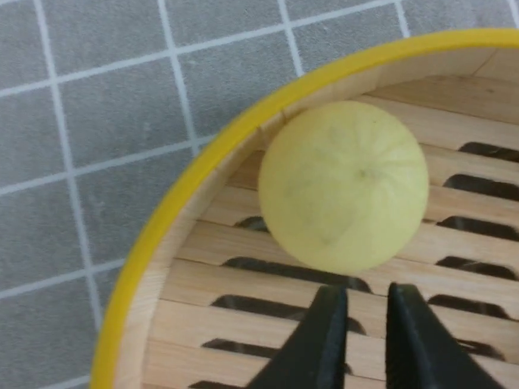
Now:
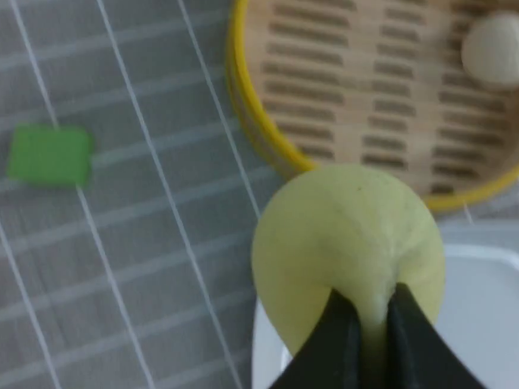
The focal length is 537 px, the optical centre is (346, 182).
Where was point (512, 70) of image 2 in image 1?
out of view
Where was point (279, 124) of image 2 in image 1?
out of view
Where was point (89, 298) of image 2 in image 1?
out of view
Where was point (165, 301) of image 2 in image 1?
out of view
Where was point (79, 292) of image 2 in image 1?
out of view
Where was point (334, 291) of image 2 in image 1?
on the gripper
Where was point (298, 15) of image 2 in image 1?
[280, 319]
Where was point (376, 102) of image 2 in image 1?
out of view
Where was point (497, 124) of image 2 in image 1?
out of view
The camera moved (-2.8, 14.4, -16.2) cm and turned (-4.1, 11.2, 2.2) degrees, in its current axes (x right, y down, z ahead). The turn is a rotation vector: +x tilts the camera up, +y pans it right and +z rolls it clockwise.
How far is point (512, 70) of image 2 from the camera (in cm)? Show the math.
Same point in image 1: out of view, so can't triangulate
Depth by eye ≈ 35.8 cm
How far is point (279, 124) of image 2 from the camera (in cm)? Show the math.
Same point in image 1: out of view, so can't triangulate
Depth by eye ≈ 32.9 cm
